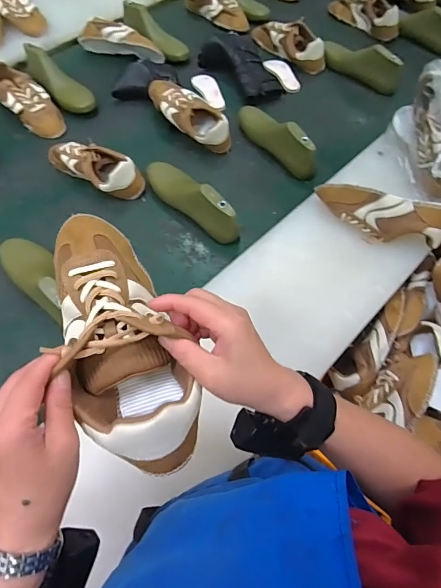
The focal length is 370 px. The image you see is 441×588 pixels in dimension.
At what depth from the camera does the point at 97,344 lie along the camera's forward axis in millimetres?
298

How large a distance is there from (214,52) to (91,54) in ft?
1.201

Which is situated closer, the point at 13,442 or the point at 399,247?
the point at 13,442

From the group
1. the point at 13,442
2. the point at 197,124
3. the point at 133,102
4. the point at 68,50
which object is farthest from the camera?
the point at 68,50

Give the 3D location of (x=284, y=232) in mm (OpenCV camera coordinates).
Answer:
(119, -115, 688)

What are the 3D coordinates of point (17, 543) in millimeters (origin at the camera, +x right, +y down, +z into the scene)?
(-131, 161, 251)

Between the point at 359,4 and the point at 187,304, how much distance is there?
127.4cm

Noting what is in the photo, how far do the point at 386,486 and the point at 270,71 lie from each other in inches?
40.16

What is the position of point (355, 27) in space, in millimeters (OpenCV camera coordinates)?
(429, -849, 1148)

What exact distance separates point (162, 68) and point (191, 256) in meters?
0.541

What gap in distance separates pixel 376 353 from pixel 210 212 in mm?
397

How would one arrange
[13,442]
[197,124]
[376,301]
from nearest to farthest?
[13,442]
[376,301]
[197,124]

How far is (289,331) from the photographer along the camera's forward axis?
0.607 m

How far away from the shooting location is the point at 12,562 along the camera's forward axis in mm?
248

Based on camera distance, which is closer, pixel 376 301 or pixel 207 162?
pixel 376 301

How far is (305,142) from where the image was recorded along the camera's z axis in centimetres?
77.1

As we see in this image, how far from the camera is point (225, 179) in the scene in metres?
0.833

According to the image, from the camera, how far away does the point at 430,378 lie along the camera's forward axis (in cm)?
59.5

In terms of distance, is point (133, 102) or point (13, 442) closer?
point (13, 442)

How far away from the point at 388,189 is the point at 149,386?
26.92 inches

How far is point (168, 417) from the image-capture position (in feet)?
0.886

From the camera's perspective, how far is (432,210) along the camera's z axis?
2.096 ft

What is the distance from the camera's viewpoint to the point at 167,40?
39.60 inches
